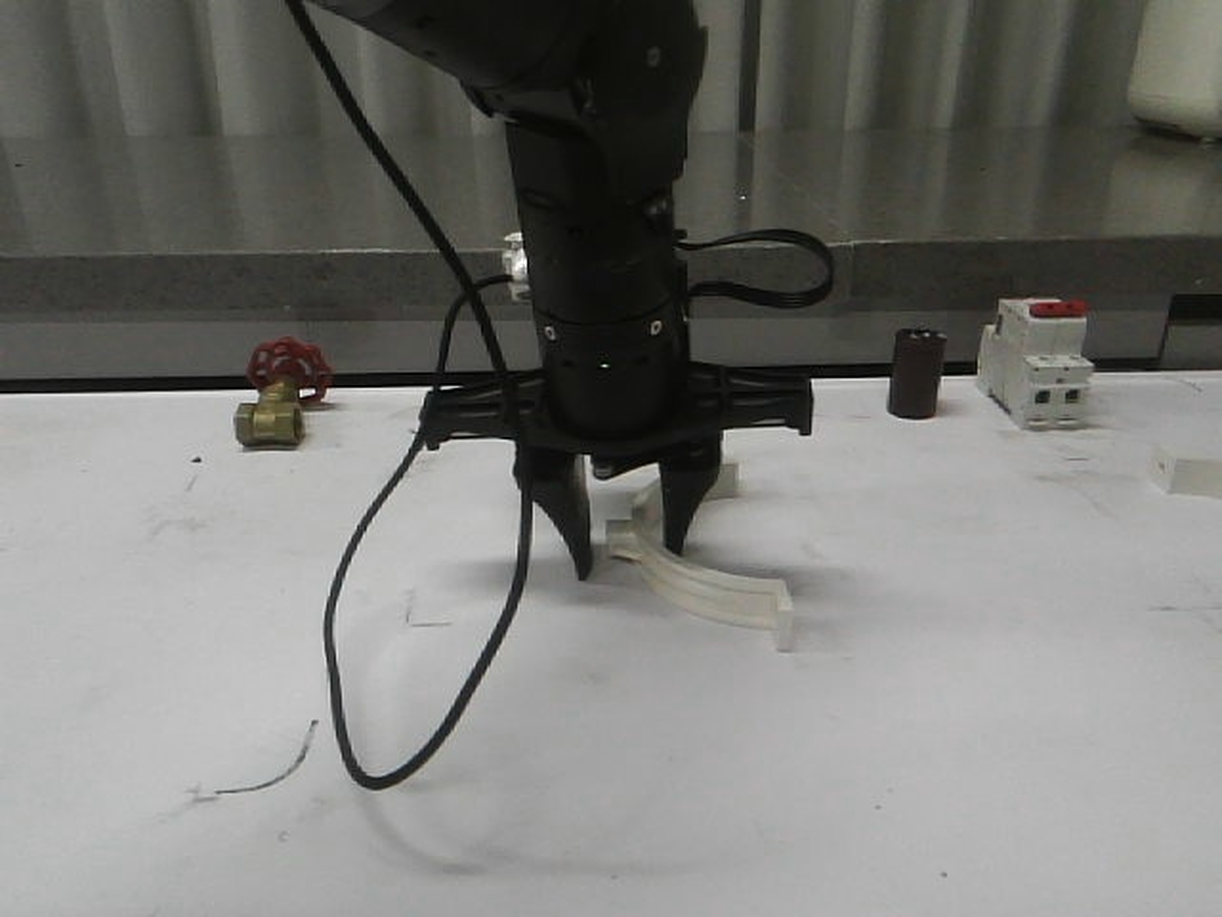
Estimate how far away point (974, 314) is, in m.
0.652
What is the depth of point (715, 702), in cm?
35.6
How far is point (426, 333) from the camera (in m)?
0.651
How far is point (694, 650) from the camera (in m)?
0.385
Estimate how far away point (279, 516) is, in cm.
49.5
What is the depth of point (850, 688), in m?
0.363
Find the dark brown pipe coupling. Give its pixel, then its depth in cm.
(919, 354), 57.4 cm
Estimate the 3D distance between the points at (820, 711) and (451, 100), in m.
1.129
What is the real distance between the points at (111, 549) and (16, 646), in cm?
8.0
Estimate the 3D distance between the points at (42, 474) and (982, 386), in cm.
58.2
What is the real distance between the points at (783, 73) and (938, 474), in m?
0.833
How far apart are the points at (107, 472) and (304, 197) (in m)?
0.813
